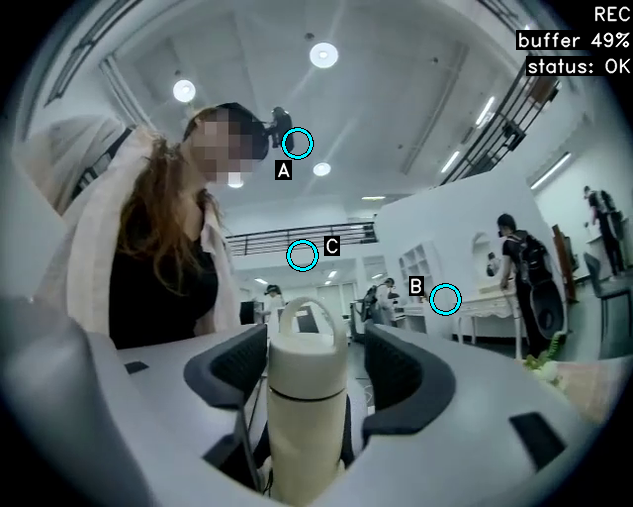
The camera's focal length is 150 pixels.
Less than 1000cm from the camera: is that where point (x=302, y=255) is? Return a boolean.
True
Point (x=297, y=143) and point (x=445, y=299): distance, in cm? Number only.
556
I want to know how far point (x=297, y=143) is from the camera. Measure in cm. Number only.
414
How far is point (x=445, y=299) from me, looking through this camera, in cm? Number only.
206
